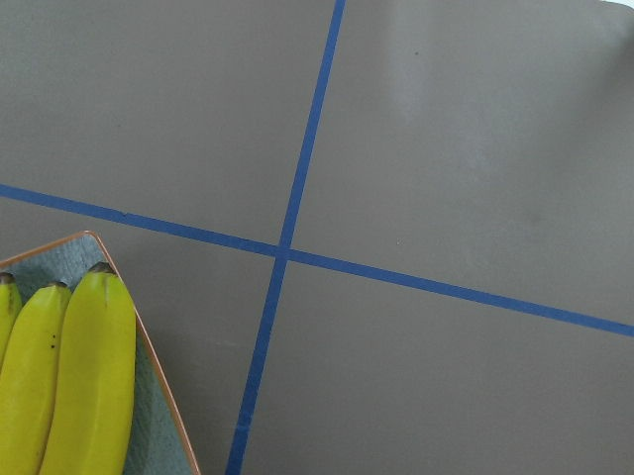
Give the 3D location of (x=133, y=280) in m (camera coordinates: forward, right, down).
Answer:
(0.364, -0.145, 0.033)

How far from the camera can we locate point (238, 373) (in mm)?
351

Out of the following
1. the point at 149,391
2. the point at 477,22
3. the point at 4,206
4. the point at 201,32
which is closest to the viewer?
the point at 149,391

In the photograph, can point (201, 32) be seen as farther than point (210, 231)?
Yes

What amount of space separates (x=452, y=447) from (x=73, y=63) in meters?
0.47

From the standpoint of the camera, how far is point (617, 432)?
0.38 meters

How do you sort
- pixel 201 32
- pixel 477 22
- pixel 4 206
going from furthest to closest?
pixel 477 22 → pixel 201 32 → pixel 4 206

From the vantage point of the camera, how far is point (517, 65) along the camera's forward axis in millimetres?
499

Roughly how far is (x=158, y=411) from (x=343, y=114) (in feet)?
1.00

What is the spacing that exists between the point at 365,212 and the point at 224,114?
159 millimetres

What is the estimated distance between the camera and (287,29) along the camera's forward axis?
47.2cm

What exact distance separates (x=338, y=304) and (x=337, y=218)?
0.08 m

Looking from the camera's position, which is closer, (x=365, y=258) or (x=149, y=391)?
(x=149, y=391)

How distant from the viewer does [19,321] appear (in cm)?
26.7

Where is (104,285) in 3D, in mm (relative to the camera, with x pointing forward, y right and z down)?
(278, -129, 28)

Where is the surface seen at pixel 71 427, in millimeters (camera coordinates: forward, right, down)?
(254, -136, 105)

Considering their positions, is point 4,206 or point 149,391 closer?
point 149,391

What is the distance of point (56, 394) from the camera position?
0.26 m

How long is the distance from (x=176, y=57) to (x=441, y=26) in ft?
0.93

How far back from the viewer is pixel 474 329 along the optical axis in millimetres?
390

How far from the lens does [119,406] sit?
26.6 cm

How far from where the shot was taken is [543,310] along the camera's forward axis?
15.92 inches

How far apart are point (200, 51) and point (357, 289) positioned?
10.83 inches
